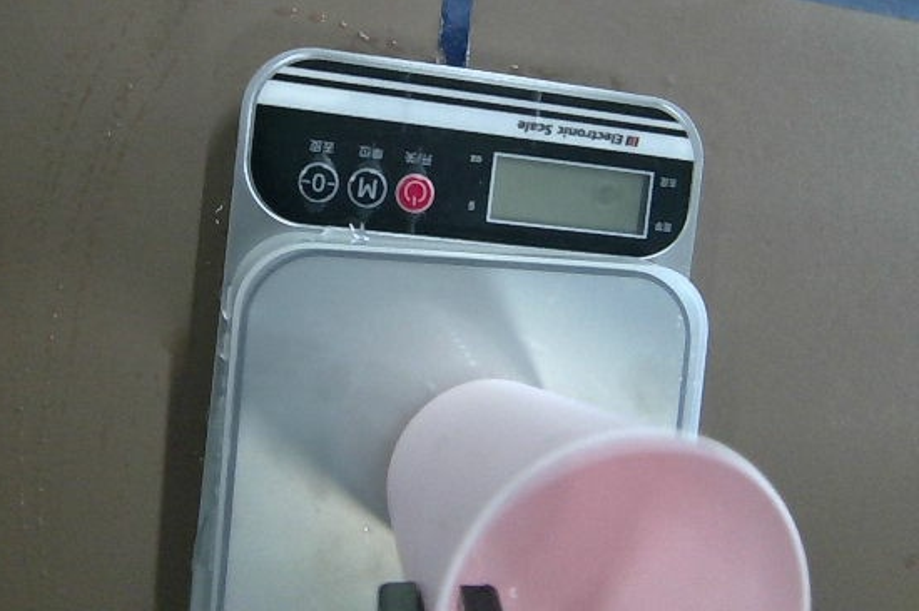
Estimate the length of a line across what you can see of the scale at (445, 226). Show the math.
True size ≈ 14.7 cm
Edge pixels: (221, 326), (702, 376)
Size in the image = sqrt((702 - 221)^2 + (376 - 326)^2) = 484 px
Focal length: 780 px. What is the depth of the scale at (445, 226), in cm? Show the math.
Depth = focal length * true size / size in the image = 780 * 14.7 / 484 = 23.7 cm
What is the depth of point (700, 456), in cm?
19.5
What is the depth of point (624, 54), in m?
0.266
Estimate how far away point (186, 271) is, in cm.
23.7
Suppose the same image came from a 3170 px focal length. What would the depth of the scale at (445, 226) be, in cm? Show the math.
Depth = focal length * true size / size in the image = 3170 * 14.7 / 484 = 96.3 cm
